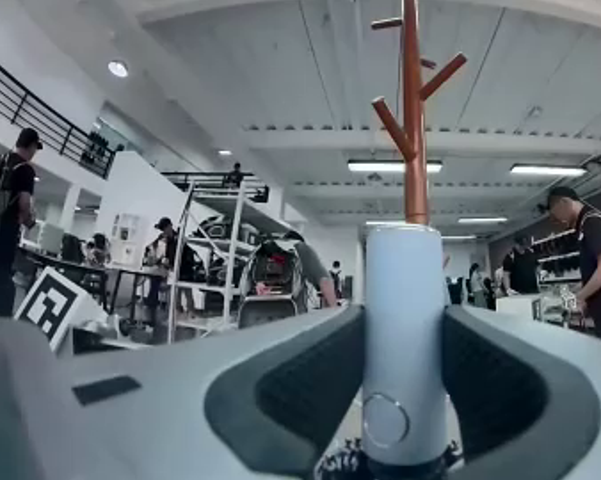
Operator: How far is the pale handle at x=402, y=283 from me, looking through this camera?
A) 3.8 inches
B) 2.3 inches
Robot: A)
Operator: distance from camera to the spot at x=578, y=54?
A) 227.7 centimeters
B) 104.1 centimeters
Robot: B)
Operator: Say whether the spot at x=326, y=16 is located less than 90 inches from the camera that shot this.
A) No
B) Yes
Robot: B)
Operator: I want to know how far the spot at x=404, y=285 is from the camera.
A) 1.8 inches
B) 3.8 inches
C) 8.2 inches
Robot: B)
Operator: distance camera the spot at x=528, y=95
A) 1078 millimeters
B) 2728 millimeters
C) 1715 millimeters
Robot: C)
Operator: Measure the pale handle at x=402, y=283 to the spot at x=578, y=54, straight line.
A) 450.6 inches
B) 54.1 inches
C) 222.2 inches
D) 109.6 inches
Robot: D)
